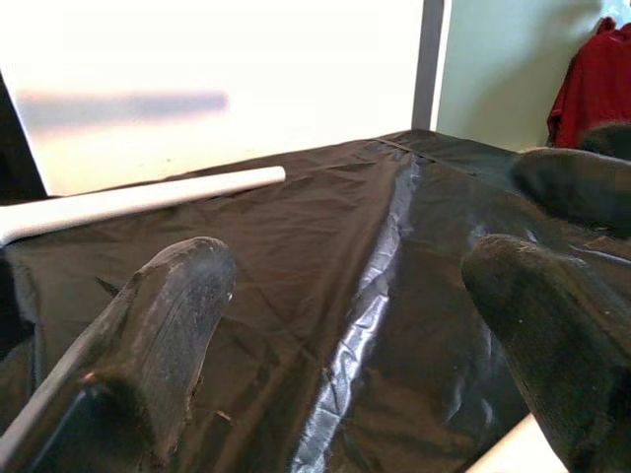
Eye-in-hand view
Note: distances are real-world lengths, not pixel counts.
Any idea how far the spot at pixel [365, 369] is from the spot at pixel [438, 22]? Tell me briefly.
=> Straight line: 86.9 cm.
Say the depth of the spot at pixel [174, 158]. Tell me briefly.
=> Estimated at 68.9 cm.
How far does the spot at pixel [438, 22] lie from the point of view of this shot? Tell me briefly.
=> 89.2 cm or so.
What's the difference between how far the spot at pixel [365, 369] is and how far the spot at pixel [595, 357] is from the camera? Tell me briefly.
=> It's 22.3 cm deeper.
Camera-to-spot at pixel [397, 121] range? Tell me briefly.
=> Estimated at 93.3 cm.
